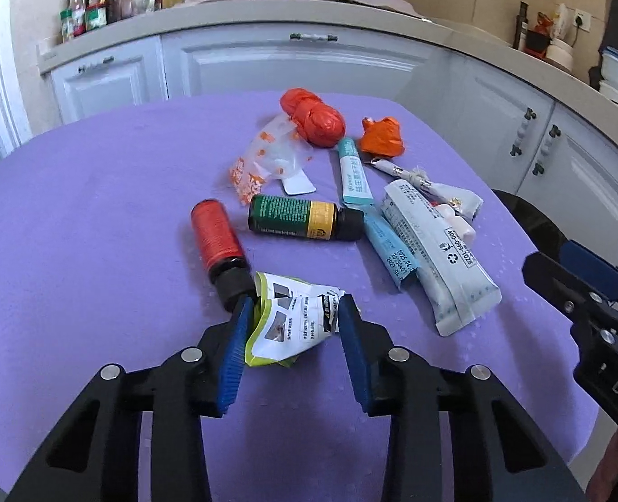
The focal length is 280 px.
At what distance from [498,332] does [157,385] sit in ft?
0.570

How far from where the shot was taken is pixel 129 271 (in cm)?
14.8

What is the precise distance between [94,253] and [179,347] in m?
0.102

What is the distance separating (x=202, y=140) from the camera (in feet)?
0.869

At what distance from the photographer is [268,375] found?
119mm

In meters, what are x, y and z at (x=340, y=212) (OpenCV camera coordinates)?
(0.019, -0.023, 0.167)

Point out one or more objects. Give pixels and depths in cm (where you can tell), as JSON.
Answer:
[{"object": "purple bench", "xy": [71, 236], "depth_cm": 15.9}, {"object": "long white tube", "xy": [436, 250], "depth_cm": 14.9}, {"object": "thin blue packet", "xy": [391, 245], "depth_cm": 16.0}, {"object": "clear spotted bag", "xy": [269, 160]}, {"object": "crumpled wrapper", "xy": [292, 326], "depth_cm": 11.5}, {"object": "red bottle", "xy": [217, 241], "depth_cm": 14.5}]

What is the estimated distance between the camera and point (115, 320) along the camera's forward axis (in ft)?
0.409

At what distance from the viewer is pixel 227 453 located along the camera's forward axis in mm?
91

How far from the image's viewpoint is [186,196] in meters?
0.199

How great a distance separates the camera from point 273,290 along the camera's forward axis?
119 millimetres

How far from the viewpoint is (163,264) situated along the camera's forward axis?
0.507 ft

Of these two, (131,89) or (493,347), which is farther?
(131,89)

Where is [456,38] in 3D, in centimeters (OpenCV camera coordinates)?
(42.1, -57.8, 51.9)

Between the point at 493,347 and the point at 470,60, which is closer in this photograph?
the point at 493,347

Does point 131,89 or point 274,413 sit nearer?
point 274,413

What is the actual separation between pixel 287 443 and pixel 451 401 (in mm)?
71

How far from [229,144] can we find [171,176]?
0.238 ft
